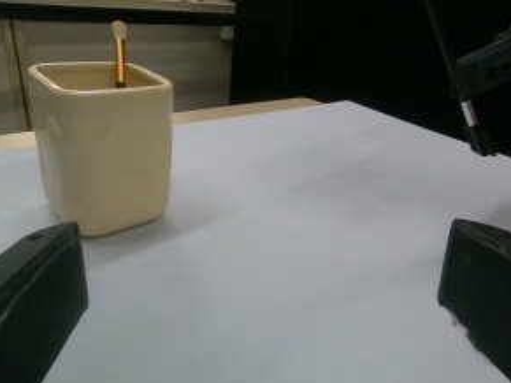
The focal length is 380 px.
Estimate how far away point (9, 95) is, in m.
1.308
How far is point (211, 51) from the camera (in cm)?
180.3
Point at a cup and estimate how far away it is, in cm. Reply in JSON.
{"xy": [102, 123], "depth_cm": 23.7}
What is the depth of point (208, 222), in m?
0.321
